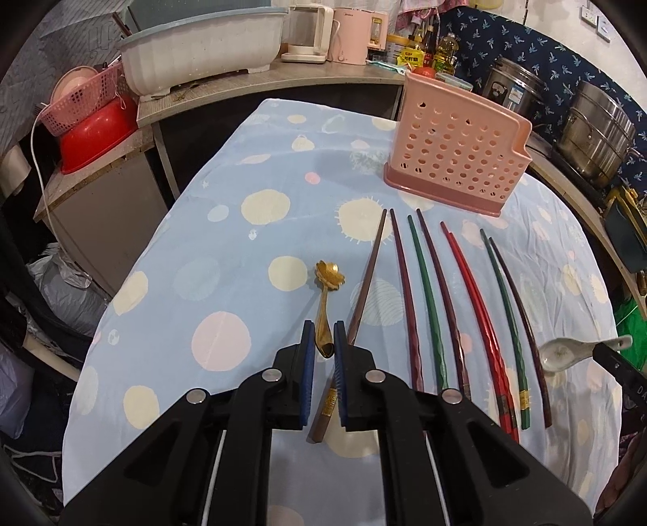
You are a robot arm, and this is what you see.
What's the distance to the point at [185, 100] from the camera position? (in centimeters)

34.0

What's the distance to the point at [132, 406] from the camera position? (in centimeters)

12.0

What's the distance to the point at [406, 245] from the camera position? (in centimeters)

24.5

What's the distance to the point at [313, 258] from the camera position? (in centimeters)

22.3

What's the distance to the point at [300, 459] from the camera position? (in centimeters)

12.3

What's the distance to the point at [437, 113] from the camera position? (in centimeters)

21.4

